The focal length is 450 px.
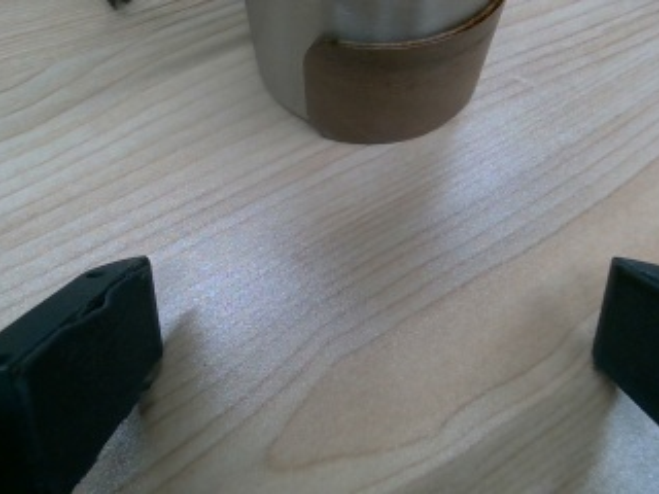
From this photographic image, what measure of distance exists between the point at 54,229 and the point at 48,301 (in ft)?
0.17

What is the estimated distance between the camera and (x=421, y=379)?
0.309 feet

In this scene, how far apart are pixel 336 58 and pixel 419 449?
0.08m

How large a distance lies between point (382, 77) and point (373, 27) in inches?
0.45

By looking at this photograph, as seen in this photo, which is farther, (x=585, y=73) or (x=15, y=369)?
(x=585, y=73)

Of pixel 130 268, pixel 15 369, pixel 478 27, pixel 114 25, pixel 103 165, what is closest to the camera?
pixel 15 369

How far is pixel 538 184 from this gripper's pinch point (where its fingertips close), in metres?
0.05

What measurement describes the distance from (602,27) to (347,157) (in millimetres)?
98

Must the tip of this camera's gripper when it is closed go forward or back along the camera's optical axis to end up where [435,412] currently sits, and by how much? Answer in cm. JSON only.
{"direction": "back", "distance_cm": 2.2}

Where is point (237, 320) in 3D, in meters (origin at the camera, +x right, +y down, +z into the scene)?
(-0.020, 0.016, 0.100)

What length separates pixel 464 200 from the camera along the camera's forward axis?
11.4cm

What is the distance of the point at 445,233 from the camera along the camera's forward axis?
4.31 inches

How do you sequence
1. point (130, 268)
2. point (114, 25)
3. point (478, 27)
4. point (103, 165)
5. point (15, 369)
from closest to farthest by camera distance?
1. point (15, 369)
2. point (130, 268)
3. point (478, 27)
4. point (103, 165)
5. point (114, 25)

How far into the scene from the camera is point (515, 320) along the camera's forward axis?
0.328 feet

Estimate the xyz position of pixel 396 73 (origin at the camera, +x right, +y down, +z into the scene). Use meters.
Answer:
(0.015, -0.039, 0.101)

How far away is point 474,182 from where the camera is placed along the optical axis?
0.12 meters

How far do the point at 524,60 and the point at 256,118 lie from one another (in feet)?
0.27

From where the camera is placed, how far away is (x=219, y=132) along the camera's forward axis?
12.4 centimetres

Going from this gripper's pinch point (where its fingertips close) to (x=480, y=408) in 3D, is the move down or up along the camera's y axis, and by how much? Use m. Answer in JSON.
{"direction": "down", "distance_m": 0.026}

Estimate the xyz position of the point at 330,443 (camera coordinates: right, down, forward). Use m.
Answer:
(0.000, 0.039, 0.089)

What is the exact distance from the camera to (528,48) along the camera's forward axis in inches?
5.46

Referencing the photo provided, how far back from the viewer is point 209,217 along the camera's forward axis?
0.11 m

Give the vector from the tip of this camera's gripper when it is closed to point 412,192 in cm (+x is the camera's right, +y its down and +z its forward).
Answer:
(1.1, -2.2, 0.2)

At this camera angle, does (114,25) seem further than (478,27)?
Yes

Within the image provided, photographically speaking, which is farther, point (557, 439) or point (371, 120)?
point (371, 120)

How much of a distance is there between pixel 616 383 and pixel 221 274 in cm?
8.7

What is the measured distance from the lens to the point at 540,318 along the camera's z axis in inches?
3.94
